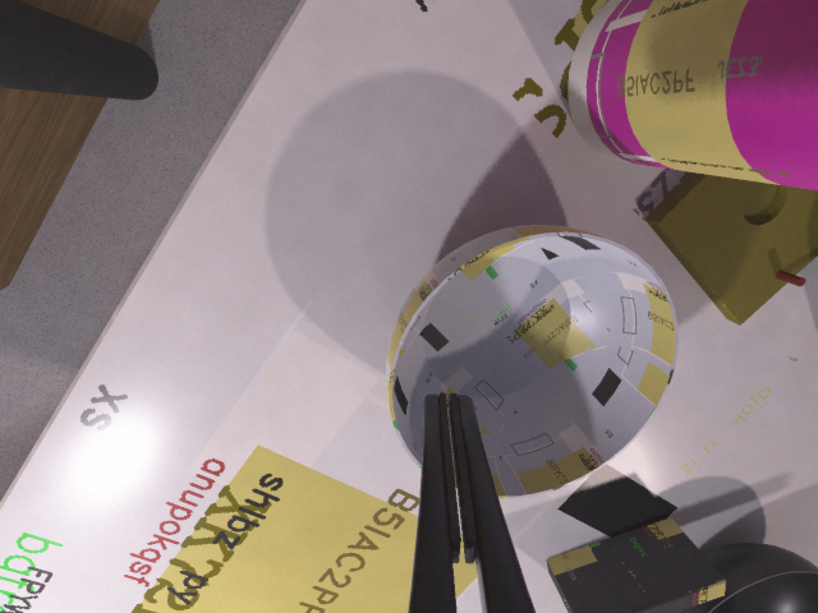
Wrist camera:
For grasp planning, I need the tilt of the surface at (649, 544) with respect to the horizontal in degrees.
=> approx. 90°
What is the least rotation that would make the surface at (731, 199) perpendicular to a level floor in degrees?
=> approx. 90°
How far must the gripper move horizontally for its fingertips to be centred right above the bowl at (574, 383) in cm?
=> approx. 6.2 centimeters
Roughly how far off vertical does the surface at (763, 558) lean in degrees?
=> approx. 11°
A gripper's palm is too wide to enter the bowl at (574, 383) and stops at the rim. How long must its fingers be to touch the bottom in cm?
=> approx. 4.7 centimeters
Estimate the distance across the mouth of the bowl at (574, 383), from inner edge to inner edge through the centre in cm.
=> approx. 11.7 centimeters
